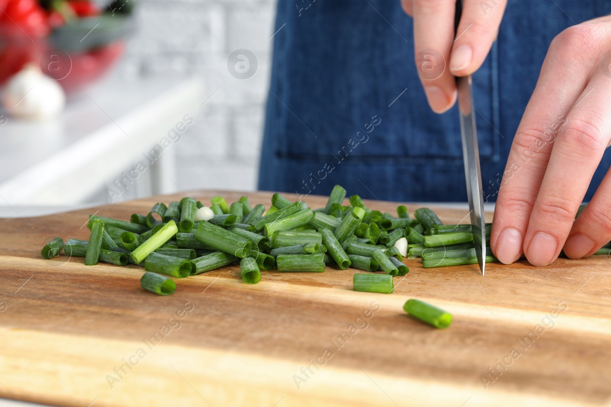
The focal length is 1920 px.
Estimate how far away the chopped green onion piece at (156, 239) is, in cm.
87.5
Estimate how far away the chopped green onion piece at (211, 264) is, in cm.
86.2
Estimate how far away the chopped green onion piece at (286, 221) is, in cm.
88.9
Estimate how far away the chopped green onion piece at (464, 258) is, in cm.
87.0
